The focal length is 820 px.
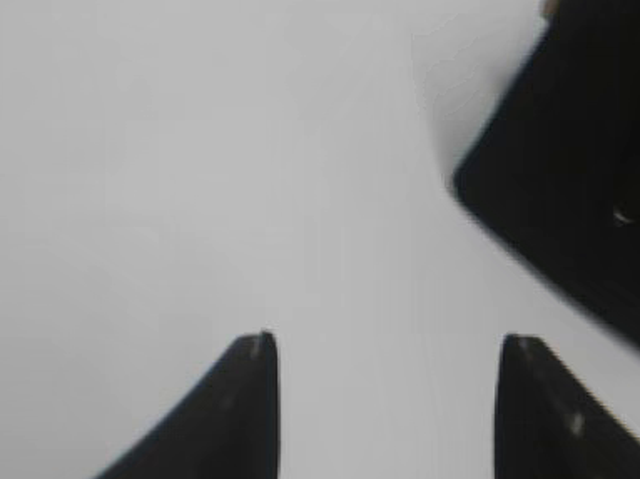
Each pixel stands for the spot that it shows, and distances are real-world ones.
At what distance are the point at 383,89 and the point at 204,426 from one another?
1.230 ft

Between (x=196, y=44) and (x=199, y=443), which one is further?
(x=196, y=44)

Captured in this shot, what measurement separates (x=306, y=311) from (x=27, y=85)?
0.19 meters

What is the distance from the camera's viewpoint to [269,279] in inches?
14.47

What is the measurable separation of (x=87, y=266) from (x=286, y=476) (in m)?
0.12

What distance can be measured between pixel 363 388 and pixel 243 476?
250 millimetres

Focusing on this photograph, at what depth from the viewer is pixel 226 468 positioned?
0.286 ft

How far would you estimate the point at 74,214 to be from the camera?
1.244 ft

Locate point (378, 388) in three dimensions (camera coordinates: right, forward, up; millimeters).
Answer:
(24, 341, -61)

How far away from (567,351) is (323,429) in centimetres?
11.4

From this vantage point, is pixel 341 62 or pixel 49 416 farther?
pixel 341 62

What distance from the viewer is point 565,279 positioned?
14.79 inches

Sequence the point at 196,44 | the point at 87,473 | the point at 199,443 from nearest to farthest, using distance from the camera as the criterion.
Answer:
the point at 199,443 → the point at 87,473 → the point at 196,44

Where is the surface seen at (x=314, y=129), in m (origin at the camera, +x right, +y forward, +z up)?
(-0.003, 0.425, 0.058)

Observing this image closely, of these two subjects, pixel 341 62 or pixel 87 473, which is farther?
pixel 341 62

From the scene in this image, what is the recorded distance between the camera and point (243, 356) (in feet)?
0.35

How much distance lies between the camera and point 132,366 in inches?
13.34

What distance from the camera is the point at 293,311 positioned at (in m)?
0.36

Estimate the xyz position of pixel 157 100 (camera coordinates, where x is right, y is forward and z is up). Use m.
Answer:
(-0.084, 0.427, 0.072)

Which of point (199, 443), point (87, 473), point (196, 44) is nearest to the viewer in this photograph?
point (199, 443)

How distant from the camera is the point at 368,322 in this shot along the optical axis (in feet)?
1.18

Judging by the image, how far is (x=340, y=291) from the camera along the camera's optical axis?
1.205 ft

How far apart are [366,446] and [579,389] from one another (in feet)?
0.78
